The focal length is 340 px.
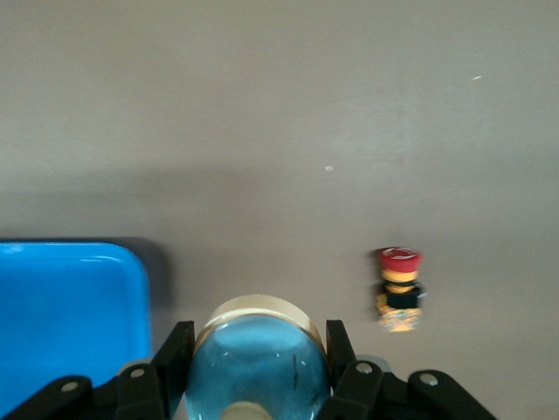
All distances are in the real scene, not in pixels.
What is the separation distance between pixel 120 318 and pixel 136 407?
29.4 centimetres

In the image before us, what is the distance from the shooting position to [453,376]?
14.61 inches

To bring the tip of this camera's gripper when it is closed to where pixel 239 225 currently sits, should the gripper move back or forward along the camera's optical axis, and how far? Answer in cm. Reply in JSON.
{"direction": "forward", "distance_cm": 17.5}

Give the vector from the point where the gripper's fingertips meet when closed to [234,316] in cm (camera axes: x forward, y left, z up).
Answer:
(-2.5, 0.9, 1.7)

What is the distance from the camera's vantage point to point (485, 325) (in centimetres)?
36.3

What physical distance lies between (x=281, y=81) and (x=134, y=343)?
0.940 ft

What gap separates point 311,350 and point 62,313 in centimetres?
32.4

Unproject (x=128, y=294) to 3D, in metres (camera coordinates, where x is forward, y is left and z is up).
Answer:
(0.315, 0.143, -0.078)

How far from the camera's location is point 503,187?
0.34 meters

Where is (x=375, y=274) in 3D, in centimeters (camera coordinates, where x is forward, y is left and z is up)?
(35.0, -9.7, -6.5)

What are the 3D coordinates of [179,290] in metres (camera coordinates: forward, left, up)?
(0.348, 0.105, -0.082)

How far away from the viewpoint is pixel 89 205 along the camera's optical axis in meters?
0.33

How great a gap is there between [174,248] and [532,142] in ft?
1.23

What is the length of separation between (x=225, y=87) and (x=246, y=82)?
2.0 centimetres

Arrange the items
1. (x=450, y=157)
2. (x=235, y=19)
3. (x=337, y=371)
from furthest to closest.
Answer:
(x=450, y=157) → (x=235, y=19) → (x=337, y=371)

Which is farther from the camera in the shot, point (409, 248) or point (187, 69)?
point (409, 248)

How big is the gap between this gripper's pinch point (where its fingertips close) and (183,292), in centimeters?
20.6

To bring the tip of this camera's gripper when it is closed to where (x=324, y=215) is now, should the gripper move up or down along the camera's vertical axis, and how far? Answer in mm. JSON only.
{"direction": "up", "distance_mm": 55}

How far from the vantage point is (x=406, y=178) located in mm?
336

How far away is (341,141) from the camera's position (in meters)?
0.33

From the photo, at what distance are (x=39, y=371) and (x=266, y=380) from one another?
0.36 meters

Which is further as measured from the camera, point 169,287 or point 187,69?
point 169,287

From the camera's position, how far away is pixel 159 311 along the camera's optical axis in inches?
13.79

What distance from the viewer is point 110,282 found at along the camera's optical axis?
0.34 metres

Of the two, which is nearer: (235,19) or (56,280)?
(235,19)

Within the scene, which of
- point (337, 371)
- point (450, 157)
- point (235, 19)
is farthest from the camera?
point (450, 157)

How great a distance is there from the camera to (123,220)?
334 mm
